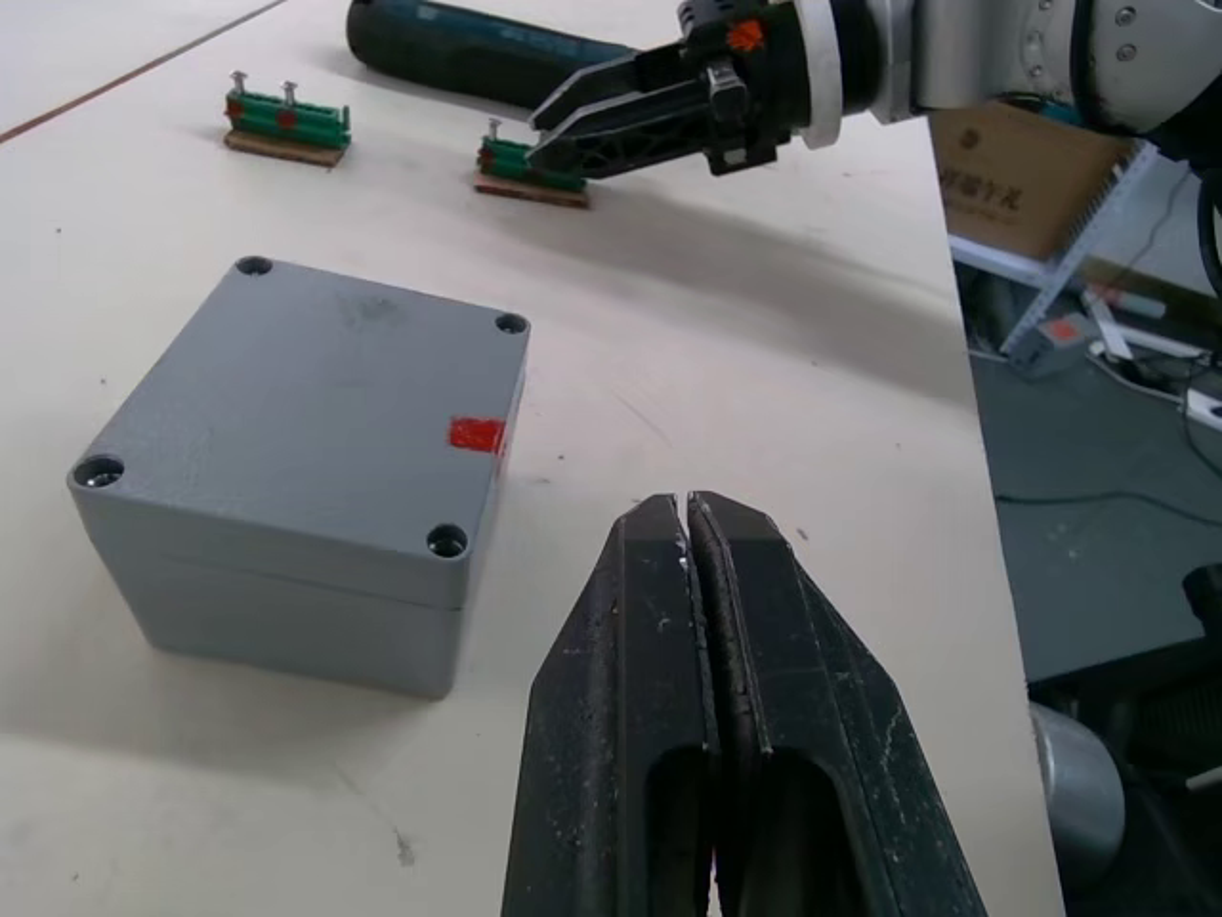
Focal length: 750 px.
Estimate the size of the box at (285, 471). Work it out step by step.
True size ≈ 9.0 cm
Edges: (242, 661), (331, 273)
Size in pixels = √((331 - 242)² + (661 - 273)²) = 398 px
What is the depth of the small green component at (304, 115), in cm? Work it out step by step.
True size ≈ 4.8 cm
Edges: (225, 100), (349, 124)
Size in pixels = √((349 - 225)² + (124 - 100)²) = 126 px
Depth = focal length × true size / size in pixels = 750 × 4.8 / 126 = 28.6 cm
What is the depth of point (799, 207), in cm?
38.2
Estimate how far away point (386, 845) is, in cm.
14.7
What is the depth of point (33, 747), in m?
0.145
